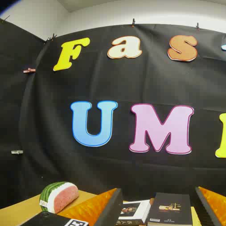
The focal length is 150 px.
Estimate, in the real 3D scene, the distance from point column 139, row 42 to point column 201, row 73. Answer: Just about 48.4 cm.
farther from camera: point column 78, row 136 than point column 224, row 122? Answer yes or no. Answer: Yes
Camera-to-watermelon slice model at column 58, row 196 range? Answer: The depth is 55.4 cm.
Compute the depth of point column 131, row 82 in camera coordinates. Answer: Its depth is about 86.9 cm.
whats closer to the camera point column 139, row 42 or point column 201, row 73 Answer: Closer: point column 201, row 73
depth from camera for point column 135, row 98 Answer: It's 84.3 cm away.
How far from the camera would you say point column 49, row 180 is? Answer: Approximately 87.7 cm.
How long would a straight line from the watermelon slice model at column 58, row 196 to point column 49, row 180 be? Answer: Estimated: 39.0 cm.
